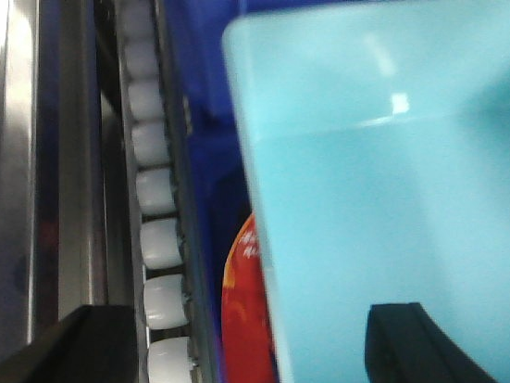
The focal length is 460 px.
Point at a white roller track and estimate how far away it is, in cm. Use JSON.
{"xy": [159, 251], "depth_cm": 29.3}
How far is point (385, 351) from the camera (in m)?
0.10
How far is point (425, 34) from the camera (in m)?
0.24
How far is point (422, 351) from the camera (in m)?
0.09
